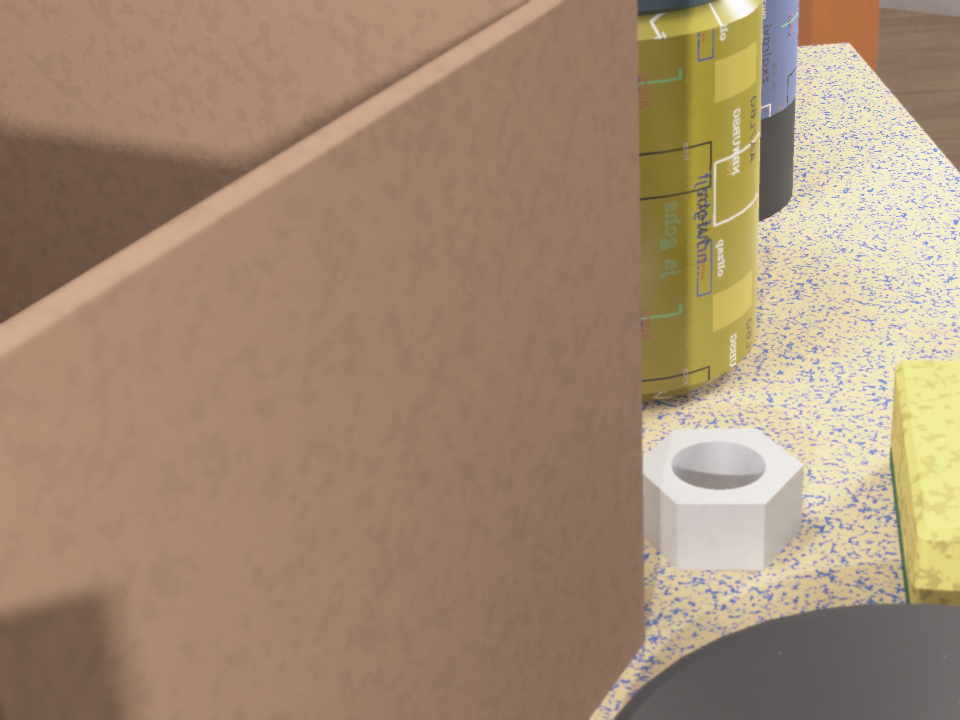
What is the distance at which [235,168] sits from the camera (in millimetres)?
425

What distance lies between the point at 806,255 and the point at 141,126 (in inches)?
11.09

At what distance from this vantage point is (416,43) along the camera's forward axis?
1.263ft

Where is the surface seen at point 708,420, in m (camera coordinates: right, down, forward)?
(0.068, 0.018, 0.531)

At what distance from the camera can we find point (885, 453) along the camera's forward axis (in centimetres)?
50.9

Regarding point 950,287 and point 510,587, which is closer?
point 510,587

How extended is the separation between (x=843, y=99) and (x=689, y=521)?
36.9 cm

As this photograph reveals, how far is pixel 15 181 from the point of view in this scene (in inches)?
18.21

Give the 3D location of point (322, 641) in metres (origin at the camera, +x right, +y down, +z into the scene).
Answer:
(-0.026, 0.046, 0.294)

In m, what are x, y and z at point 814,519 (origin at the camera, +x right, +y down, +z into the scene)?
(0.090, 0.043, 0.481)

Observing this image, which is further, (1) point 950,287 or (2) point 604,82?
(1) point 950,287

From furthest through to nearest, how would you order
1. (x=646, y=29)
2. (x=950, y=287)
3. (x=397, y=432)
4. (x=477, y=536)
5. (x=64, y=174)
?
(x=950, y=287)
(x=646, y=29)
(x=64, y=174)
(x=477, y=536)
(x=397, y=432)

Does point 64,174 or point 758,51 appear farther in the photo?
point 758,51

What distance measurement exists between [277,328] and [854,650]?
188 mm

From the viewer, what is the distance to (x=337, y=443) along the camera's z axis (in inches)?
11.29

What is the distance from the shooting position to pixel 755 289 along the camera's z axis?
1.814 ft

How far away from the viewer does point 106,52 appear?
1.405 ft

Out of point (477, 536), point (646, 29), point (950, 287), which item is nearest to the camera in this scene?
point (477, 536)

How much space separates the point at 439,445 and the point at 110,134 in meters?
0.16

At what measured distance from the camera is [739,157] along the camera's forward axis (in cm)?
51.8

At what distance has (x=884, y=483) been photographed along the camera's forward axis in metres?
0.49

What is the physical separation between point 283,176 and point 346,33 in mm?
140

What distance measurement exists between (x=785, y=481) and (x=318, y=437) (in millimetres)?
208
